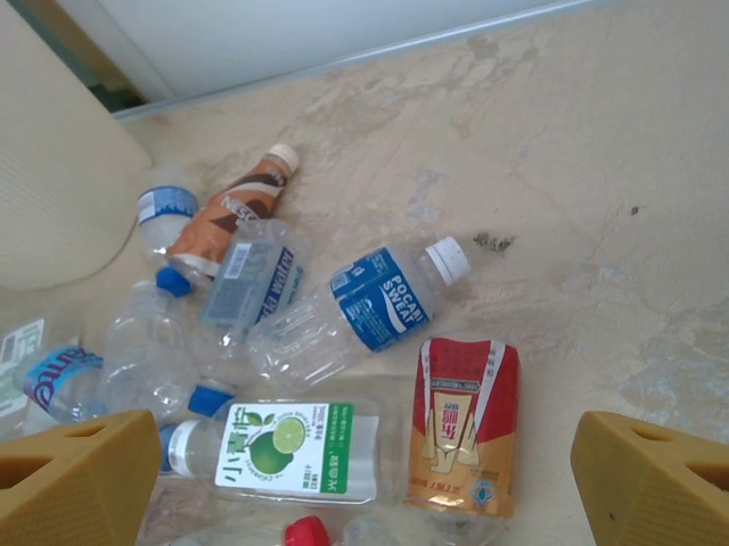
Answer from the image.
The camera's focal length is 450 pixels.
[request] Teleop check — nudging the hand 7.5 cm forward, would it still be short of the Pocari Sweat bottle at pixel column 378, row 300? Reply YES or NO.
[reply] YES.
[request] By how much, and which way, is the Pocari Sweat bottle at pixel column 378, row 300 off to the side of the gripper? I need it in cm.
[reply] Right: 0.8 cm.
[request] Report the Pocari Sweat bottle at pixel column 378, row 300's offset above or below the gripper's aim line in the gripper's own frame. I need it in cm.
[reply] Down: 7.5 cm.
